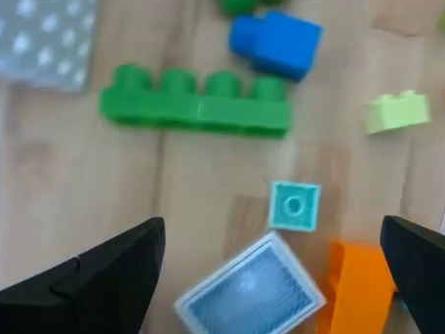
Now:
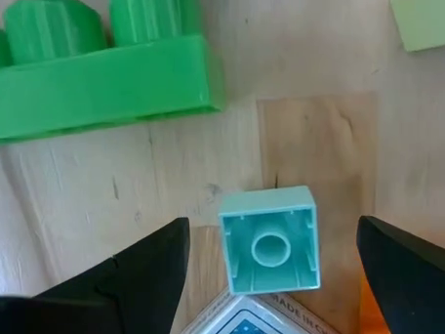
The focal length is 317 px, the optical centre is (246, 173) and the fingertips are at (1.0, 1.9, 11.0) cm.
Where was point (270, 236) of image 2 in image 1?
[293, 201]
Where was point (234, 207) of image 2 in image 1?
[280, 182]
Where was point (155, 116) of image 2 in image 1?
[254, 133]
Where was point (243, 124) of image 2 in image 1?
[290, 149]
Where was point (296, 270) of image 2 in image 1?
[302, 221]
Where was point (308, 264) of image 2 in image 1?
[310, 219]
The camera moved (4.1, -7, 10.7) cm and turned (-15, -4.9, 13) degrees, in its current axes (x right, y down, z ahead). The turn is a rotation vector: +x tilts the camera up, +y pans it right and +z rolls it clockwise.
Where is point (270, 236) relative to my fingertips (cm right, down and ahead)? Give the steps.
In image 1: (293, 201)
Lens distortion: small
Corrected for the turn = (293, 201) rotated by (15, 4.9, -13) degrees = (318, 103)
Parallax in y = 103 − 236 = -133 px
Pixels from centre = 103 − 173 = -70 px
Depth = (focal length × move down − pixels from centre × move ahead) / parallax = (317 × (-7) − (-70) × 10.7) / (-133) = (-2219 − (-749)) / (-133) = -1470 / (-133) = 11.1 cm
Right of the camera = (x − centre x) × depth / focal length = (270 − 246) × 11.1 / 317 = 0.8 cm
Down from the camera = (y − centre y) × depth / focal length = (236 − 173) × 11.1 / 317 = 2.2 cm
Offset = (right, down, depth) − fingertips = (0.8, 2.2, 11.1) − (1.0, 1.9, 11.0) = (-0.2, 0.3, 0.1) cm
Would closing now pinch that exact spot? yes
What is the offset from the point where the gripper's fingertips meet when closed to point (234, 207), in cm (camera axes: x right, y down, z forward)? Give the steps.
In image 1: (280, 182)
Lens distortion: small
Corrected for the turn = (280, 182) rotated by (15, 4.9, -13) degrees = (301, 86)
Parallax in y = 86 − 207 = -121 px
Pixels from centre = 86 − 173 = -87 px
Depth = (focal length × move down − pixels from centre × move ahead) / parallax = (317 × (-7) − (-87) × 10.7) / (-121) = (-2219 − (-930.9)) / (-121) = -1288.1 / (-121) = 10.6 cm
Right of the camera = (x − centre x) × depth / focal length = (234 − 246) × 10.6 / 317 = -0.4 cm
Down from the camera = (y − centre y) × depth / focal length = (207 − 173) × 10.6 / 317 = 1.1 cm
Offset = (right, down, depth) − fingertips = (-0.4, 1.1, 10.6) − (1.0, 1.9, 11.0) = (-1.4, -0.8, -0.4) cm
Would closing now pinch that exact spot? yes
